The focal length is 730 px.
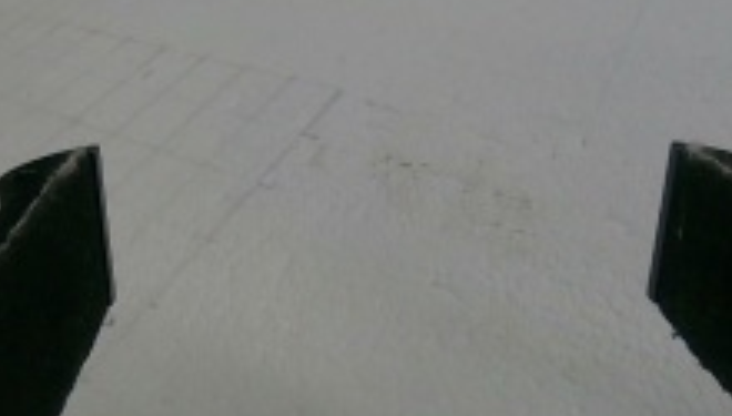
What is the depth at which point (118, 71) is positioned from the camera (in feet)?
0.843

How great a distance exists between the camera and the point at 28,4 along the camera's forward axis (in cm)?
30.5

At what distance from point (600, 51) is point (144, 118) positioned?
0.493ft

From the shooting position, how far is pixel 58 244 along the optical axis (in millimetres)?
84

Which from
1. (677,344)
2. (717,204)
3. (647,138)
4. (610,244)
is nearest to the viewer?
(717,204)

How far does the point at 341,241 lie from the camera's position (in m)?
0.187

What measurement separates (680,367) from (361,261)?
0.073m

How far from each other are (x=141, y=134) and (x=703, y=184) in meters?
0.179

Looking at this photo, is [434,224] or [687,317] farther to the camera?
[434,224]

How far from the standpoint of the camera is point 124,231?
19.7 centimetres

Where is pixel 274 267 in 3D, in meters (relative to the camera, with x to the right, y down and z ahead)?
(-0.023, 0.015, 0.182)

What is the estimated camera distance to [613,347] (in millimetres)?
159

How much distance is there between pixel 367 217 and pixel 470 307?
3.8 cm

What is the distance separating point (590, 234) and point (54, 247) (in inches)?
5.27

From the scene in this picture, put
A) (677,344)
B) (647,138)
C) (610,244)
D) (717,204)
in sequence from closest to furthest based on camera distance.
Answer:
(717,204)
(677,344)
(610,244)
(647,138)

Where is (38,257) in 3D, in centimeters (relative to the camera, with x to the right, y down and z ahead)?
(-3.7, 0.6, 7.9)

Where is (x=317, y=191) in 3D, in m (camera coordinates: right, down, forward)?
(-0.014, -0.005, 0.201)

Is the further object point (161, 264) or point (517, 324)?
point (161, 264)

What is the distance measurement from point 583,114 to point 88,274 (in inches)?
6.35

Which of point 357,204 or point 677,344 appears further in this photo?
point 357,204

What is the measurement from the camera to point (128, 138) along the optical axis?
22.7 cm

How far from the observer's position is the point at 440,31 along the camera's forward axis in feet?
0.835

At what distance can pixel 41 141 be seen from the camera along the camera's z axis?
230 mm
